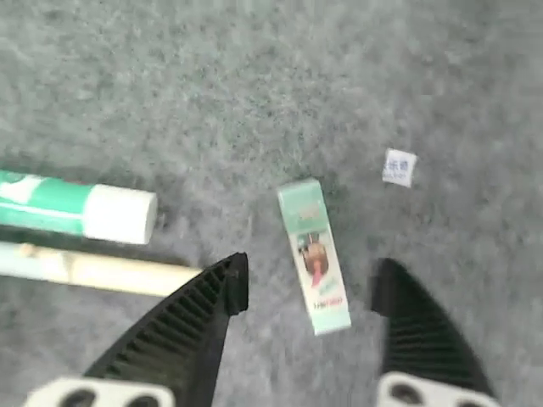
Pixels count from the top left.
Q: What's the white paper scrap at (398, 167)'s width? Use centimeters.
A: 1.3 cm
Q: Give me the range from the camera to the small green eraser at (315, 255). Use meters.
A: 0.160 m
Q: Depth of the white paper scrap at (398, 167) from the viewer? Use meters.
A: 0.166 m
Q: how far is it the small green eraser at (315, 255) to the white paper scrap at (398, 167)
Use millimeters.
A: 52 mm
